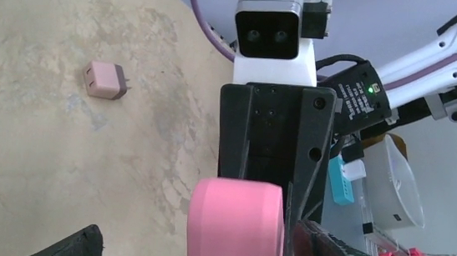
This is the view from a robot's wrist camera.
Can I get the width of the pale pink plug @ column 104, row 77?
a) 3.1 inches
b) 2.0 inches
b
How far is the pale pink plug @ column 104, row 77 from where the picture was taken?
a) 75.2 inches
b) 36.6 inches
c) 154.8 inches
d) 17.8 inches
d
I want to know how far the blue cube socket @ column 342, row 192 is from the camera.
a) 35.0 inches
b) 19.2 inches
a
